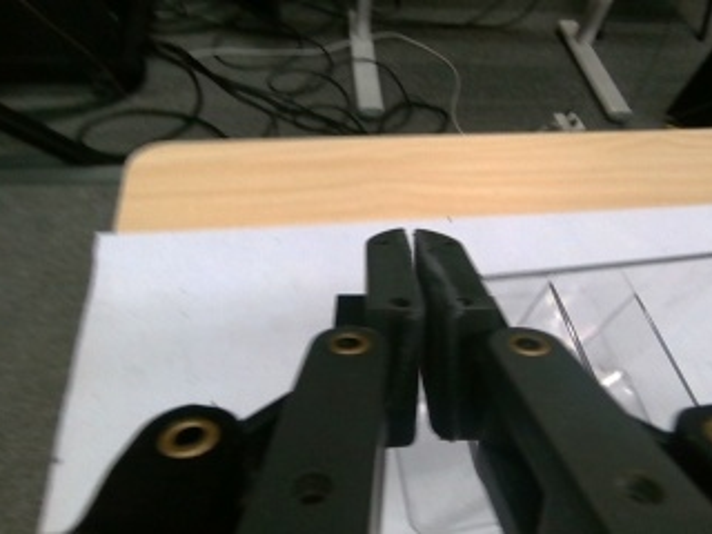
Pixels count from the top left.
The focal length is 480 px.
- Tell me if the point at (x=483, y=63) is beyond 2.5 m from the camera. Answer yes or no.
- No.
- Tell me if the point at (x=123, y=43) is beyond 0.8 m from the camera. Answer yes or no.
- Yes.
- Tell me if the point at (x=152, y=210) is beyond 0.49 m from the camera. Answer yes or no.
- No.
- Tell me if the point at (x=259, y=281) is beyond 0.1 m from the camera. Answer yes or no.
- Yes.
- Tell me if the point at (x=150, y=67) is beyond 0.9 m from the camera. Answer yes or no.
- Yes.
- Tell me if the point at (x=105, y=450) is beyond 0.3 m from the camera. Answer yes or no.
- No.
